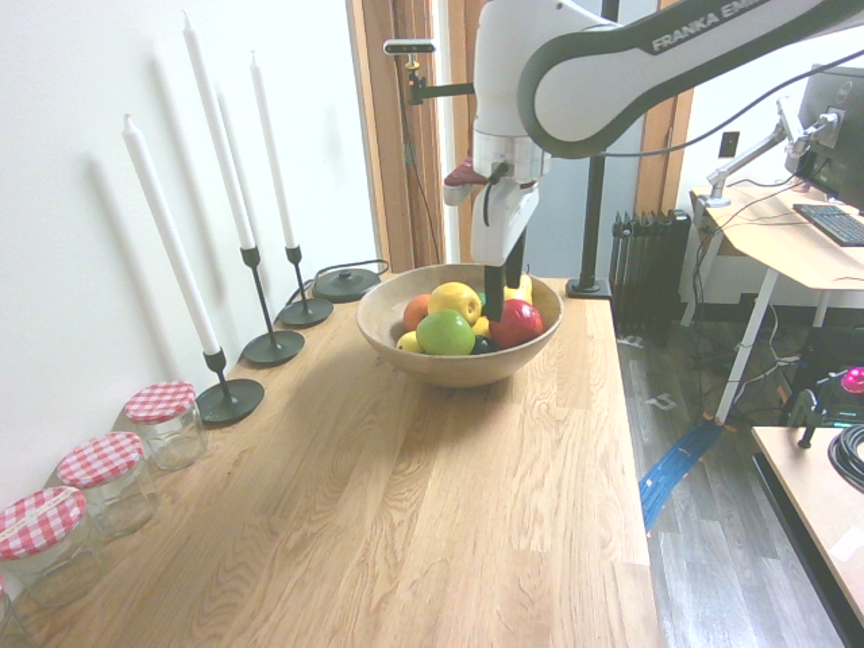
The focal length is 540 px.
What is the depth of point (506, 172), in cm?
57.3
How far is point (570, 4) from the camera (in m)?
0.501
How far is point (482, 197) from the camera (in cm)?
55.2
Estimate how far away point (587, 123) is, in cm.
43.5
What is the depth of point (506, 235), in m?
0.572
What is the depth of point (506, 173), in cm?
57.3
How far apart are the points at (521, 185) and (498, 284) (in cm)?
11.5
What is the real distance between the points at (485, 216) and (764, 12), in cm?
26.9
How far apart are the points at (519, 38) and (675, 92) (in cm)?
16.7
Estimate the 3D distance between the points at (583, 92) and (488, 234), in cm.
17.3
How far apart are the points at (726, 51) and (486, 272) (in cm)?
31.3
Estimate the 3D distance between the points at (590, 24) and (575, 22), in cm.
1.4
